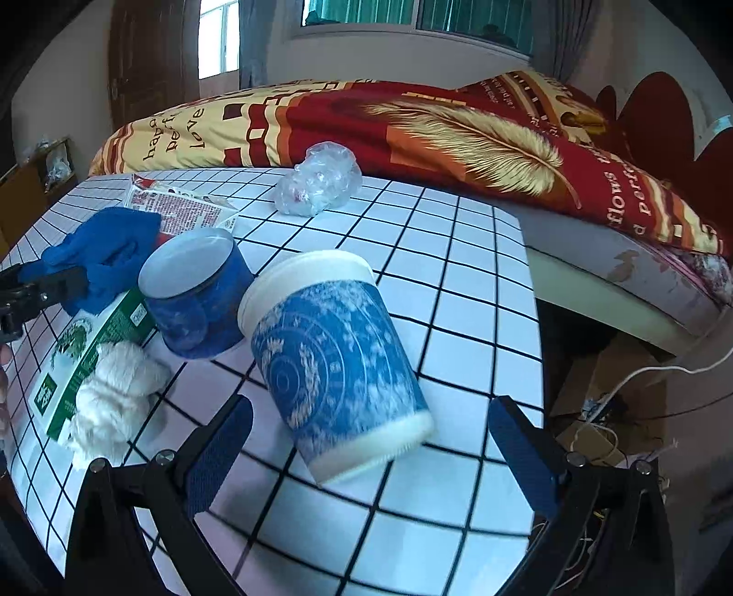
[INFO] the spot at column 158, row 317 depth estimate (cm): 13
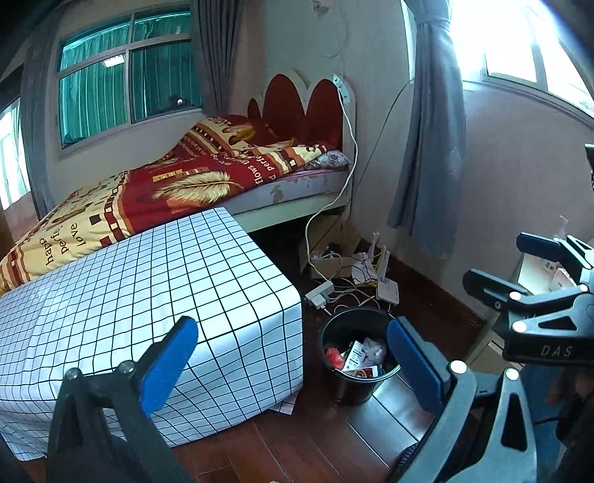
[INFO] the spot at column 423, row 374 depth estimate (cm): 7
